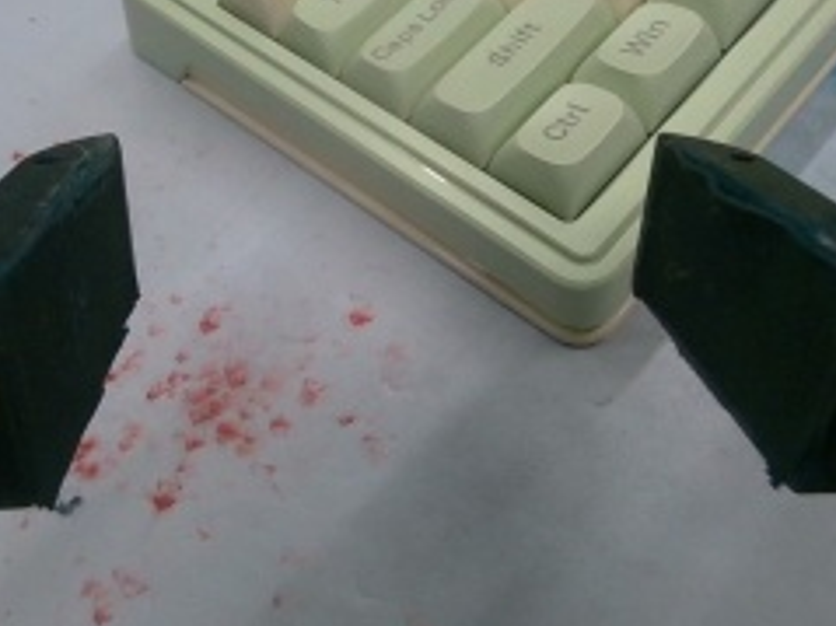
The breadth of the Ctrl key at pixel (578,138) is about 22 mm.
